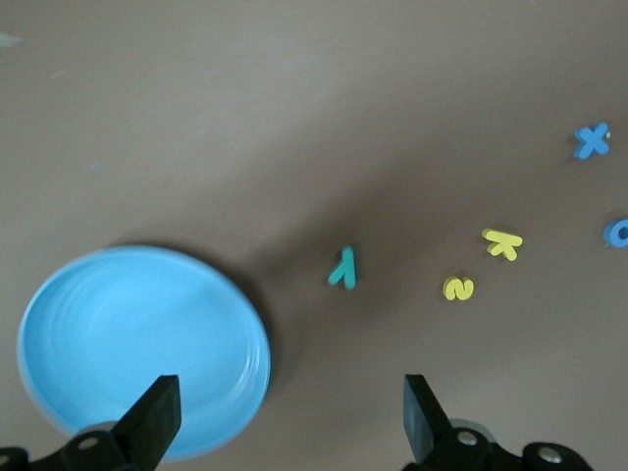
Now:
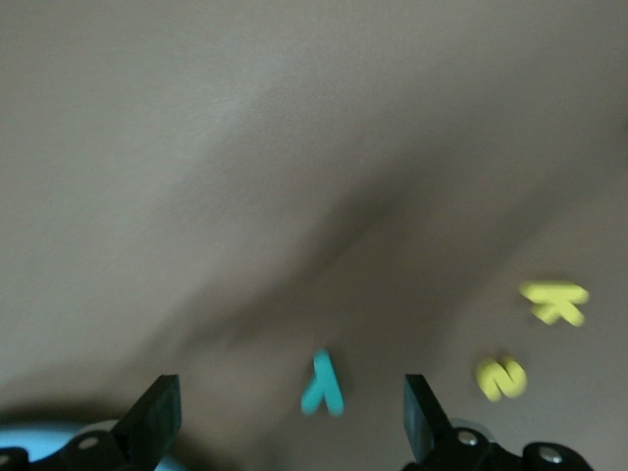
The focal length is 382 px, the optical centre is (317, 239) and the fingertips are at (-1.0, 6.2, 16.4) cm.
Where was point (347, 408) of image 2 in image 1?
[356, 286]
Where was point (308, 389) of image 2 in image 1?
[334, 268]
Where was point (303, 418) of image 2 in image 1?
[328, 286]
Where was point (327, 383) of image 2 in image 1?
[347, 266]
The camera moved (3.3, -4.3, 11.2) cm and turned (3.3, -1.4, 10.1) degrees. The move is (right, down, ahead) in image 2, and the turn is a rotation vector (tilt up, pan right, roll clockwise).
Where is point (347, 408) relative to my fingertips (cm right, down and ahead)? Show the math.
Match in image 1: (356, 286)
Lens distortion: small
With the camera's turn undone = (356, 286) rotated by (-3.3, 1.4, -10.1) degrees = (375, 300)
Shift in y = 300 - 408 = -108 px
Pixels from centre = 300 - 239 = 61 px
Depth = (focal length * move down - pixels from centre * move ahead) / shift = (382 * (-4.3) - 61 * 11.2) / (-108) = (-1642.6 - 683.2) / (-108) = -2325.8 / (-108) = 21.5 cm
Right of the camera = (x - centre x) * depth / focal length = (347 - 317) * 21.5 / 382 = 1.7 cm
Down from the camera = (y - centre y) * depth / focal length = (408 - 239) * 21.5 / 382 = 9.5 cm
From the fingertips = (right, down, depth) - fingertips = (1.7, 9.5, 21.5) - (-1.0, 6.2, 16.4) = (2.7, 3.3, 5.1) cm
Between the fingers? no
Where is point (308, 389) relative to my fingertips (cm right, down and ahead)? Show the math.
Match in image 1: (334, 268)
Lens distortion: small
With the camera's turn undone = (334, 268) rotated by (-3.3, 1.4, -10.1) degrees = (350, 286)
Shift in y = 286 - 389 = -103 px
Pixels from centre = 286 - 239 = 47 px
Depth = (focal length * move down - pixels from centre * move ahead) / shift = (382 * (-4.3) - 47 * 11.2) / (-103) = (-1642.6 - 526.4) / (-103) = -2169 / (-103) = 21.1 cm
Right of the camera = (x - centre x) * depth / focal length = (308 - 317) * 21.1 / 382 = -0.5 cm
Down from the camera = (y - centre y) * depth / focal length = (389 - 239) * 21.1 / 382 = 8.3 cm
From the fingertips = (right, down, depth) - fingertips = (-0.5, 8.3, 21.1) - (-1.0, 6.2, 16.4) = (0.5, 2.1, 4.7) cm
Between the fingers? no
